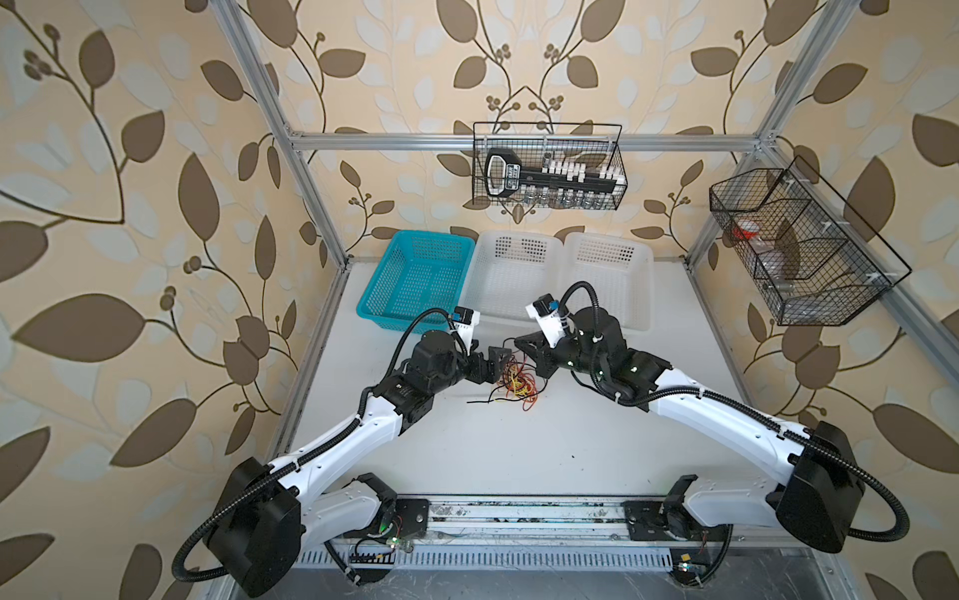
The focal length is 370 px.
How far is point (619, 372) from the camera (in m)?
0.603
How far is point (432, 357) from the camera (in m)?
0.600
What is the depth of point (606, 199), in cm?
87.9
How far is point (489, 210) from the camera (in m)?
1.109
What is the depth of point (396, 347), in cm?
71.9
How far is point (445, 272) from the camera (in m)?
1.191
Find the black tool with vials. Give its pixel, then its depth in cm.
(562, 182), 83.8 cm
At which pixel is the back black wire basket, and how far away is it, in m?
(516, 164), 0.831 m
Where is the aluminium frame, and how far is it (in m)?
(304, 170), 0.998 m
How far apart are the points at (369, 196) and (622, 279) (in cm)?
81.2
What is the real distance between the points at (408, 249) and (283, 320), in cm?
41.0
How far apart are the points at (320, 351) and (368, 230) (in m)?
0.408
